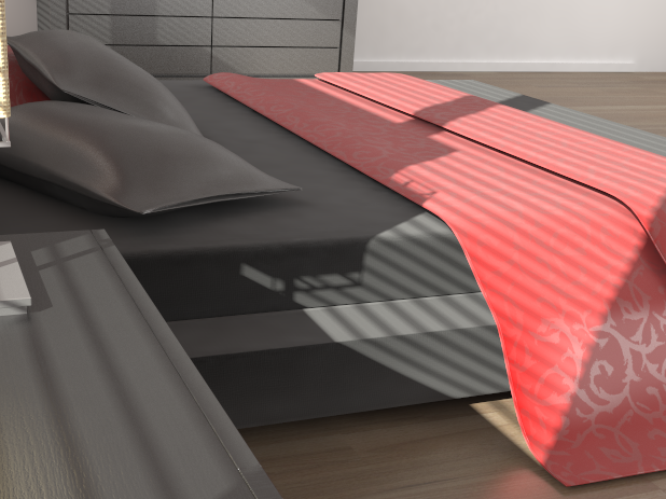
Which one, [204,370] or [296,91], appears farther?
[296,91]

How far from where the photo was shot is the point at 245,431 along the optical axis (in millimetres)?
1655

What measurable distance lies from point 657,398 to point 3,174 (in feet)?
4.41

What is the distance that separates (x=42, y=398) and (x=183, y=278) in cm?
78

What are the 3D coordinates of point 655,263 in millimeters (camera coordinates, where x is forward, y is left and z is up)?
(1903, -633, -29)

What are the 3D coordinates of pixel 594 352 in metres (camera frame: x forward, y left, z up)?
(1.74, -0.47, -0.19)

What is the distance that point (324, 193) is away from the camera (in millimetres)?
2024

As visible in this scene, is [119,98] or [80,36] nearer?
[119,98]

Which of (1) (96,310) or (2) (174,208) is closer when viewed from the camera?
(1) (96,310)

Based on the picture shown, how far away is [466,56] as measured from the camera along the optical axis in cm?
649

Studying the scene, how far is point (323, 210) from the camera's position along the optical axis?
6.22ft

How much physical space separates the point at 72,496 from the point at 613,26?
6796 mm

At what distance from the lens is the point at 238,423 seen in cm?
156

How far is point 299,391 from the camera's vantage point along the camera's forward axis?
1575 millimetres

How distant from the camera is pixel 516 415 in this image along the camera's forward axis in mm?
1654

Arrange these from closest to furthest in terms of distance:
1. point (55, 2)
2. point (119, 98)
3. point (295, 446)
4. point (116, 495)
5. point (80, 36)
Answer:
1. point (116, 495)
2. point (295, 446)
3. point (119, 98)
4. point (80, 36)
5. point (55, 2)

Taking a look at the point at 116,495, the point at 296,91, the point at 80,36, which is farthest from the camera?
the point at 296,91

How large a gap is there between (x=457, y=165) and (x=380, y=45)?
413 cm

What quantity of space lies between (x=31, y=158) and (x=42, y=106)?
0.61ft

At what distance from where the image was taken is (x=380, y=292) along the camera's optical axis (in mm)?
1786

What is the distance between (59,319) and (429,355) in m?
0.81

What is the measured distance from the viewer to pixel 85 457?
747 mm

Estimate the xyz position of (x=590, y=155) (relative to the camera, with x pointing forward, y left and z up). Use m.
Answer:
(2.32, -0.61, 0.22)
